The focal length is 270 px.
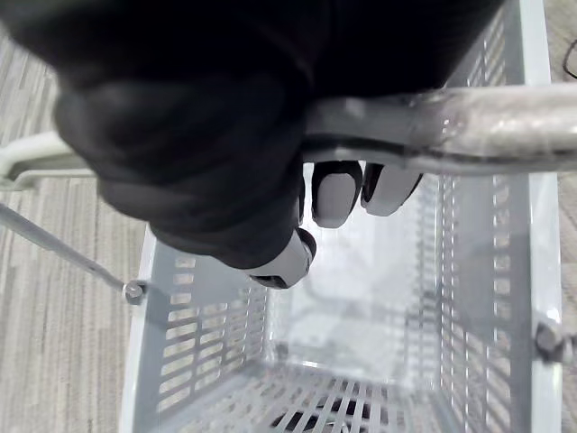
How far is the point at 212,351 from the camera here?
0.294 m

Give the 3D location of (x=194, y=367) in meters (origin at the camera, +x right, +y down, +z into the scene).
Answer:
(-0.086, 0.139, 0.270)

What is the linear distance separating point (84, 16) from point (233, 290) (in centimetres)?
30.9

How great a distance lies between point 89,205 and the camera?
0.855 m

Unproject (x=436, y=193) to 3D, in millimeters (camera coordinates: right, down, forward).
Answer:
(226, -49, 397)

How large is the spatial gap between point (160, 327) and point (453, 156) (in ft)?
0.809

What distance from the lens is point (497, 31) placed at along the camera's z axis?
0.199m

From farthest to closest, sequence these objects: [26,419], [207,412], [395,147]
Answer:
[26,419] > [207,412] > [395,147]

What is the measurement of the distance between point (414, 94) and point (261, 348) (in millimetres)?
389

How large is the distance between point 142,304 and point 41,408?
0.746 metres

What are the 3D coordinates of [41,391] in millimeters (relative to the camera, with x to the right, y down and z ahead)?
(-603, 410, 670)

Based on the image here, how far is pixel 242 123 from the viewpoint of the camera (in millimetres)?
48

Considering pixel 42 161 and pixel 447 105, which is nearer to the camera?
pixel 447 105

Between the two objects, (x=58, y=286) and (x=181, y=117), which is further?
(x=58, y=286)

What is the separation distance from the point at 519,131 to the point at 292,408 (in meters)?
0.338

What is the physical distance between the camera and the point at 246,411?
0.285 m

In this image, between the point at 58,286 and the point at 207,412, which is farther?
the point at 58,286

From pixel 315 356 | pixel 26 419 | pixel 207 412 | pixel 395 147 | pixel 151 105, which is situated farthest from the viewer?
pixel 26 419

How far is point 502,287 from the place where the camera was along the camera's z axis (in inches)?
7.12

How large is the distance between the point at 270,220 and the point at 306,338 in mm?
353

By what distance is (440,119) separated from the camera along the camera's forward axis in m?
0.058

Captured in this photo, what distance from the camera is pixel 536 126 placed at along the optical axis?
5.2cm

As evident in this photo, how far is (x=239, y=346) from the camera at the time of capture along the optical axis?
1.124 feet
